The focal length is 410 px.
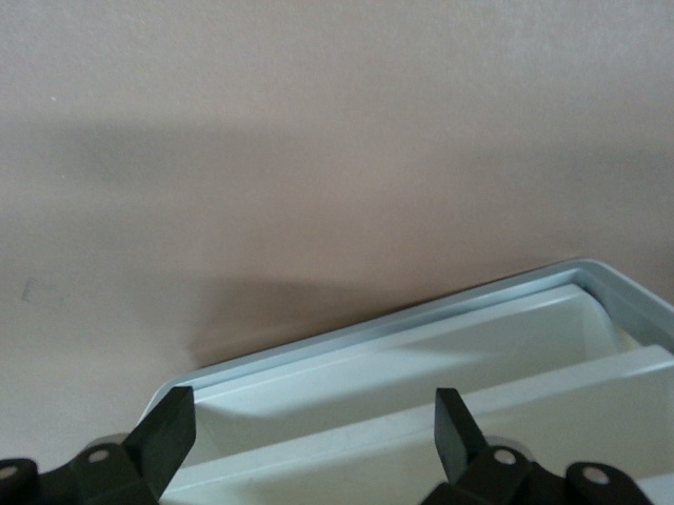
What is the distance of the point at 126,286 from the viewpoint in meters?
0.257

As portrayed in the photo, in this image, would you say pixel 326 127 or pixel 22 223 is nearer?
pixel 326 127

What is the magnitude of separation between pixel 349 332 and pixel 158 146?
15.3 centimetres

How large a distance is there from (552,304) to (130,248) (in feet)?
0.819

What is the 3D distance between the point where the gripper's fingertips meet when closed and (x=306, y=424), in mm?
108

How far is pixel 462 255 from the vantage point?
24.5 centimetres

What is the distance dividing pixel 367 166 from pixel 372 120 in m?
0.025

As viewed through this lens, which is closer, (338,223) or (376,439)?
(376,439)

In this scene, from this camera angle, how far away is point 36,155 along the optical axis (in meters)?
0.224

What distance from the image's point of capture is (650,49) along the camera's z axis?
199 mm

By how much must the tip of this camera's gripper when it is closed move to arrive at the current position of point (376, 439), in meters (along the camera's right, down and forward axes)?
(0.026, 0.018, 0.014)

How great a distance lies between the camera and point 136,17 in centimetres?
19.7

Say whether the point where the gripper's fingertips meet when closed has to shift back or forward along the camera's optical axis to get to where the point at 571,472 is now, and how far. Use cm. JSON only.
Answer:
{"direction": "back", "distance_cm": 6.7}

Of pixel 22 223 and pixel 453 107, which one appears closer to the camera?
pixel 453 107

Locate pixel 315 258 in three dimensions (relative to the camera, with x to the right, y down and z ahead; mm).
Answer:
(-15, 1, 247)

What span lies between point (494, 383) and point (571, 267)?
0.272ft

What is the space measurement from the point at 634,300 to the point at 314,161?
0.591ft

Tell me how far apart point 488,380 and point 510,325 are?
1.54 inches

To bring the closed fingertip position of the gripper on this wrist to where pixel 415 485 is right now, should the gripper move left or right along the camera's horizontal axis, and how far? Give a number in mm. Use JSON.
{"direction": "right", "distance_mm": 45}

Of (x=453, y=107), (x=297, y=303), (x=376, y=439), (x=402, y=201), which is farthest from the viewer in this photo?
(x=297, y=303)

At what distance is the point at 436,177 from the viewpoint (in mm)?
226

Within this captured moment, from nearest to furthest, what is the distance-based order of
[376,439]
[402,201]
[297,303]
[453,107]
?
[376,439] < [453,107] < [402,201] < [297,303]

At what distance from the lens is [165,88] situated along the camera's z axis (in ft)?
0.688

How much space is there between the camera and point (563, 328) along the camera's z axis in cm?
23.3

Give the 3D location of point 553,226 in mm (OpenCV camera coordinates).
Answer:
(125, -18, 237)

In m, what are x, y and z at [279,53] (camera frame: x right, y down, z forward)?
(-0.030, -0.102, 0.202)

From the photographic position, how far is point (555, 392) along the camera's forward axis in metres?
0.170
